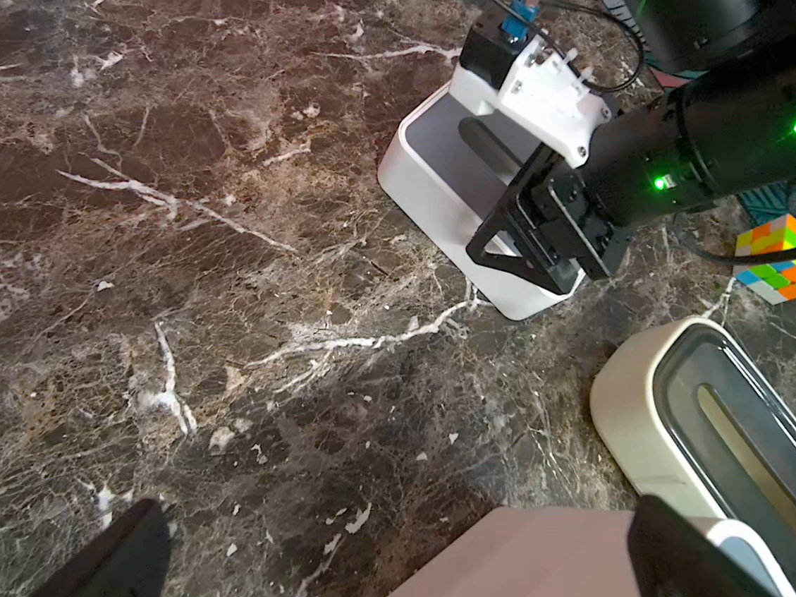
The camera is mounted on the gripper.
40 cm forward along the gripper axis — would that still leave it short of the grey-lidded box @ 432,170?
no
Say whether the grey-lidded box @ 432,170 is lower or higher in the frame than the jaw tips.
higher
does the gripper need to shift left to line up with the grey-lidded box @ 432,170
no
